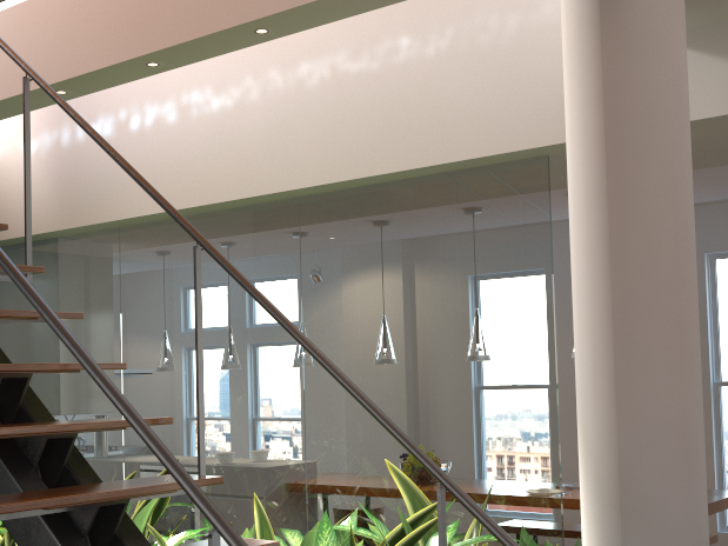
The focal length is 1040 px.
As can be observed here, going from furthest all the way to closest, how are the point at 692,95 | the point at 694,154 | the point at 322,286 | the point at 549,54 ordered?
the point at 322,286 → the point at 694,154 → the point at 549,54 → the point at 692,95

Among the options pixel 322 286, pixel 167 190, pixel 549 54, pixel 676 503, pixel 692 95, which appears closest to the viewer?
pixel 676 503

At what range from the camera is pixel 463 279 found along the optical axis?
13.7 feet

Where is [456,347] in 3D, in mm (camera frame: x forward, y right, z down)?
(4164, 366, 297)

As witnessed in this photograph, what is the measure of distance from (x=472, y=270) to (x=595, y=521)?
5.00ft

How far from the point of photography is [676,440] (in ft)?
8.97

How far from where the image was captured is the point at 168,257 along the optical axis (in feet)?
16.9

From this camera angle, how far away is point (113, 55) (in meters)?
4.09

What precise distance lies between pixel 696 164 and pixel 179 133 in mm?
2302

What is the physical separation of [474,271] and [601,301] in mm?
1349

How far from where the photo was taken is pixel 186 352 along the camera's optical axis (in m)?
5.03

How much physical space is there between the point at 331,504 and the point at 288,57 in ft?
6.39

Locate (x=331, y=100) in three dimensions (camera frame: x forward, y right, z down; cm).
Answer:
(442, -14, -72)

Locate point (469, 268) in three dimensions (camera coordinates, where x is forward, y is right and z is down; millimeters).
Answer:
(4155, 414, -15)

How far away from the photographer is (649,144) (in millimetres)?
2800

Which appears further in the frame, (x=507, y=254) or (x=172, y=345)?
(x=172, y=345)

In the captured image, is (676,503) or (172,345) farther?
(172,345)

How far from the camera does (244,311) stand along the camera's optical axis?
4828 millimetres

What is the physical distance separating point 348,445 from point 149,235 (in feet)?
5.20

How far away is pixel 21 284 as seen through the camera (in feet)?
7.24

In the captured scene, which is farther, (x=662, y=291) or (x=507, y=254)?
(x=507, y=254)

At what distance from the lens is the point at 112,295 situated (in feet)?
17.6

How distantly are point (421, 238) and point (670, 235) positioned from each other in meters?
1.61
